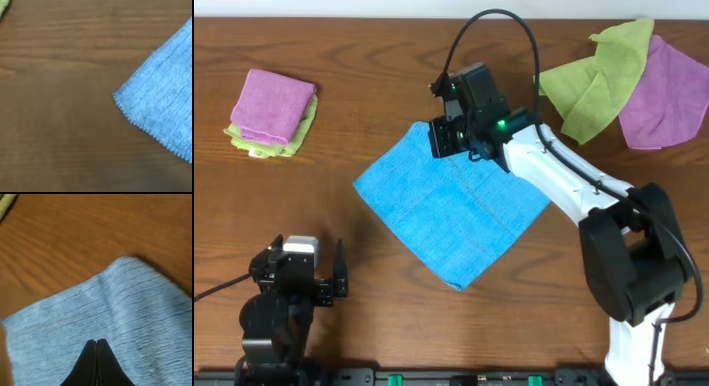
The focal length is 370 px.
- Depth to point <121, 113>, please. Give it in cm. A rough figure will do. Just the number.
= 28
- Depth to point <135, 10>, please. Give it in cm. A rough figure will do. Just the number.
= 37
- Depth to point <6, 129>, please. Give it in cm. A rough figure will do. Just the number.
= 27
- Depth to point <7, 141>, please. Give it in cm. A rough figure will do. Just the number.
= 26
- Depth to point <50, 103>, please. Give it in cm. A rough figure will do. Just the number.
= 29
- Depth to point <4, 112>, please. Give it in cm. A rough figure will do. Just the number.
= 28
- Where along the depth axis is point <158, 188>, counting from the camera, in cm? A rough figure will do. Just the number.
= 24
